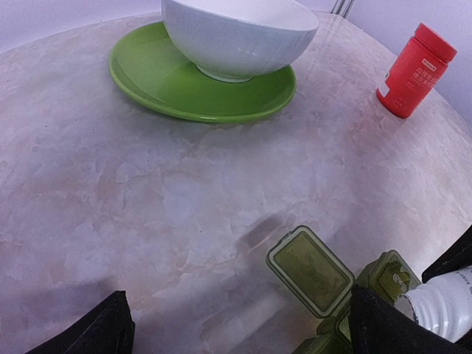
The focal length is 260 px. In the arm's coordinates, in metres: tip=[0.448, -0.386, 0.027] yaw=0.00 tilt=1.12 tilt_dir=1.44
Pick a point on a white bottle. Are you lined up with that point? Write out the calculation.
White bottle: pixel (438, 305)
Going straight down, the gripper lands at: (230, 312)
Error right in the picture ≈ 0.066 m
Error up in the picture ≈ -0.015 m, ignoring height (the point only appears above the landing spot because of the viewpoint)
Picture right, in the arm's axes = (cos(yaw), sin(yaw)) = (cos(0.00), sin(0.00)) = (1.000, 0.000)
Picture up, in the arm's axes = (-sin(yaw), cos(yaw)) = (0.000, 1.000)
Move = error right * picture right + error up * picture up = 0.066 * (1.000, 0.000) + (-0.015) * (0.000, 1.000) = (0.066, -0.015) m
Goal = tip + move = (0.448, -0.386) + (0.066, -0.015) = (0.514, -0.401) m
Length of the move = sqrt(0.066^2 + (-0.015)^2) = 0.068 m
Lined up (within 0.02 m)? 0.068 >= 0.02, so no
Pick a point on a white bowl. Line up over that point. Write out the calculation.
White bowl: pixel (238, 40)
Going straight down, the gripper lands at: (230, 312)
Error right in the picture ≈ -0.008 m, ignoring height (the point only appears right of the landing spot because of the viewpoint)
Error up in the picture ≈ 0.131 m
Picture right, in the arm's axes = (cos(yaw), sin(yaw)) = (cos(0.00), sin(0.00)) = (1.000, 0.000)
Picture up, in the arm's axes = (-sin(yaw), cos(yaw)) = (0.000, 1.000)
Move = error right * picture right + error up * picture up = -0.008 * (1.000, 0.000) + 0.131 * (0.000, 1.000) = (-0.008, 0.131) m
Goal = tip + move = (0.448, -0.386) + (-0.008, 0.131) = (0.440, -0.255) m
Length of the move = sqrt((-0.008)^2 + 0.131^2) = 0.131 m
Lined up to begin with (within 0.02 m)? 0.131 >= 0.02, so no
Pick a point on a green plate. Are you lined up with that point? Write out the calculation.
Green plate: pixel (148, 68)
Going straight down, the gripper lands at: (230, 312)
Error right in the picture ≈ -0.068 m
Error up in the picture ≈ 0.163 m
Picture right, in the arm's axes = (cos(yaw), sin(yaw)) = (cos(0.00), sin(0.00)) = (1.000, 0.000)
Picture up, in the arm's axes = (-sin(yaw), cos(yaw)) = (0.000, 1.000)
Move = error right * picture right + error up * picture up = -0.068 * (1.000, 0.000) + 0.163 * (0.000, 1.000) = (-0.068, 0.163) m
Goal = tip + move = (0.448, -0.386) + (-0.068, 0.163) = (0.380, -0.223) m
Length of the move = sqrt((-0.068)^2 + 0.163^2) = 0.177 m
Lined up (within 0.02 m)? 0.177 >= 0.02, so no
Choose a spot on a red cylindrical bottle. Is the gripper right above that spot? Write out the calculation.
Red cylindrical bottle: pixel (423, 60)
Going straight down, the gripper lands at: (230, 312)
Error right in the picture ≈ 0.184 m
Error up in the picture ≈ 0.196 m
Picture right, in the arm's axes = (cos(yaw), sin(yaw)) = (cos(0.00), sin(0.00)) = (1.000, 0.000)
Picture up, in the arm's axes = (-sin(yaw), cos(yaw)) = (0.000, 1.000)
Move = error right * picture right + error up * picture up = 0.184 * (1.000, 0.000) + 0.196 * (0.000, 1.000) = (0.184, 0.196) m
Goal = tip + move = (0.448, -0.386) + (0.184, 0.196) = (0.632, -0.190) m
Length of the move = sqrt(0.184^2 + 0.196^2) = 0.269 m
Lined up (within 0.02 m)? 0.269 >= 0.02, so no
